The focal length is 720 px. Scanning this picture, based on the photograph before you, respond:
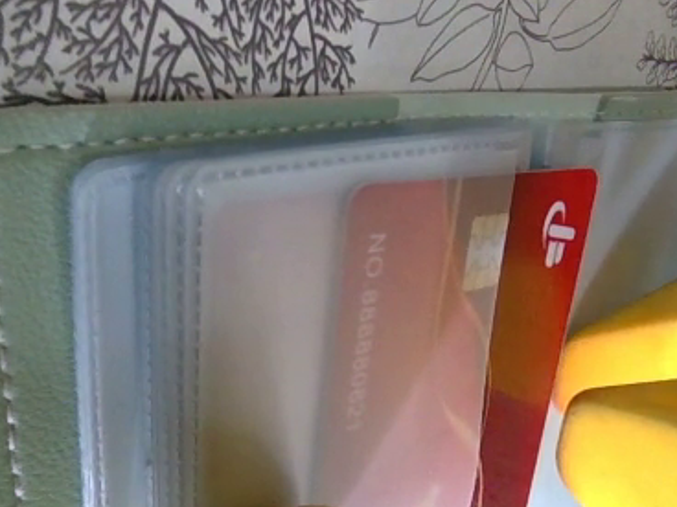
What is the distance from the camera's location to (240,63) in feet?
0.275

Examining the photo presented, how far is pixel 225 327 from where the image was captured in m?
0.077

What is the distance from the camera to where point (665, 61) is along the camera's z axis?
14.2 centimetres

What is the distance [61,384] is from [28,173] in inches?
0.92

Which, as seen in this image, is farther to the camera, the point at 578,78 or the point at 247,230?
the point at 578,78

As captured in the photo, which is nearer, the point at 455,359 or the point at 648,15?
the point at 455,359

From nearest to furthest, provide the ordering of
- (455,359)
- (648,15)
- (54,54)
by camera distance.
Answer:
1. (54,54)
2. (455,359)
3. (648,15)

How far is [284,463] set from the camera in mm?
89

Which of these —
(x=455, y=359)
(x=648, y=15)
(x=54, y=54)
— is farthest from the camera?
(x=648, y=15)

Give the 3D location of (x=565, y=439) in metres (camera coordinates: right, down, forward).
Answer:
(0.034, 0.028, 0.110)

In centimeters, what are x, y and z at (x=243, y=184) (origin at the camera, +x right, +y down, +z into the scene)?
(-1.0, -0.7, 7.4)

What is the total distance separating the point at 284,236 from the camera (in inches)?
3.12

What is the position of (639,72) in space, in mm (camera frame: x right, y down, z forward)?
(55, -33, 137)

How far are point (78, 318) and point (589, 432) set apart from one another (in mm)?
73

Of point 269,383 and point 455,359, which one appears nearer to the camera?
point 269,383

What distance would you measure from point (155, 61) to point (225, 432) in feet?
0.138

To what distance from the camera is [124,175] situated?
0.071m

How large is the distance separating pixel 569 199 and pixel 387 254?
38 millimetres

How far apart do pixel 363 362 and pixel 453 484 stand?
1.44 inches

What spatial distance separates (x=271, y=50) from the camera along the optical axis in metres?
0.086

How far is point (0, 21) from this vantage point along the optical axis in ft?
0.217

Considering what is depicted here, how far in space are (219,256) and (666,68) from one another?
4.26 inches

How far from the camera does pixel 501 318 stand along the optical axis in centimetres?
11.4
